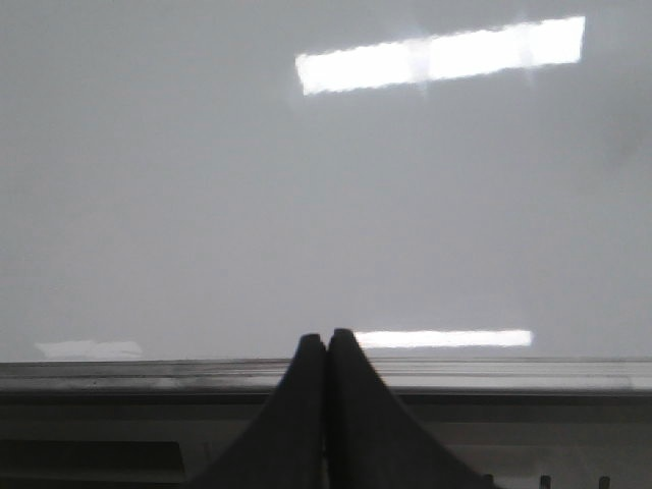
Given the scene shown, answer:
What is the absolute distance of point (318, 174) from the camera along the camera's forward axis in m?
0.34

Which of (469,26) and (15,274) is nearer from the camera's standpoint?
(469,26)

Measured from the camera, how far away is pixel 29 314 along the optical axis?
359mm

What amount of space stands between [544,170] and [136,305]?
28.3 cm

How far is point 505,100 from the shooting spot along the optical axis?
0.32 meters

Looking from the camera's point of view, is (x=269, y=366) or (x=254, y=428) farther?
(x=269, y=366)

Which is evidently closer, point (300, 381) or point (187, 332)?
point (300, 381)

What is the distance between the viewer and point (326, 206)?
1.091ft

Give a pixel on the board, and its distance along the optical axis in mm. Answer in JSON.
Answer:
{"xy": [307, 204], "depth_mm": 336}

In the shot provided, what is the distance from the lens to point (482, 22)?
33.0 centimetres

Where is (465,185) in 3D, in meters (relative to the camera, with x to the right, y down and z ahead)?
(0.086, -0.031, 0.320)

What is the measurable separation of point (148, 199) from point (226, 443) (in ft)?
0.62

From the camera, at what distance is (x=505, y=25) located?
1.072 feet

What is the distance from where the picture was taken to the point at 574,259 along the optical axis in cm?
30.3

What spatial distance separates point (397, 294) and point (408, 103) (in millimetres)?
127

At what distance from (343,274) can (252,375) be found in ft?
0.28

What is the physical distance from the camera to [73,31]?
388mm

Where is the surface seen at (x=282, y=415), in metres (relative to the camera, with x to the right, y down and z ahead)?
(-0.007, 0.029, 0.079)
